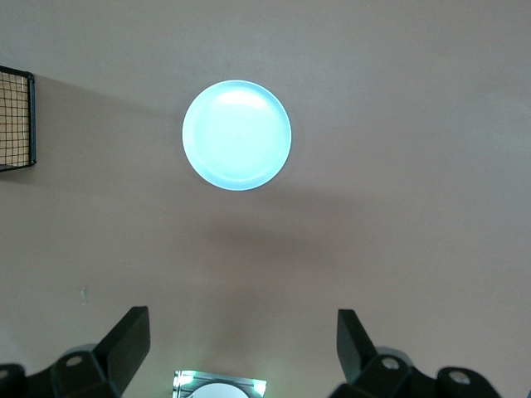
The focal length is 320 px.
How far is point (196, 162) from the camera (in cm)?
56.1
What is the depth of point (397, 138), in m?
0.567
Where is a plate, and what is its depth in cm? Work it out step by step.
Position in the image: (236, 128)
Opposite edges: (236, 80), (236, 190)
Size in the image = 190 - 80 = 110 px
Physical size ≈ 18.6 cm
Distance = focal length * physical size / size in the image = 320 * 18.6 / 110 = 54.1 cm
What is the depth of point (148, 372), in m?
0.676
